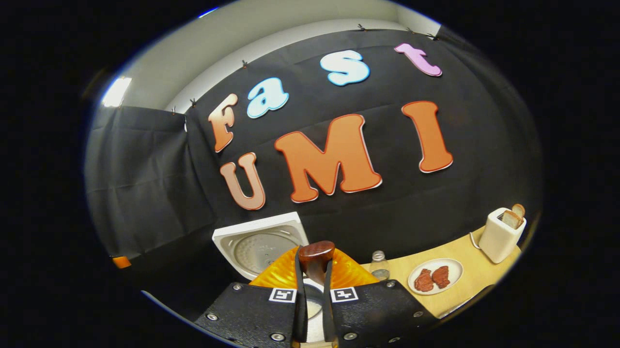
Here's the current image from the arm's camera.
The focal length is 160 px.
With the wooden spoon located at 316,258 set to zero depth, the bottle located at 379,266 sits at 0.205 metres.
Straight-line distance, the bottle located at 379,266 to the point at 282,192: 0.485 metres.
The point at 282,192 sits 0.643 metres from the camera.
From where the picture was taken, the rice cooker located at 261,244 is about 0.316 metres away.
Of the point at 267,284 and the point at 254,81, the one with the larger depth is the point at 254,81.
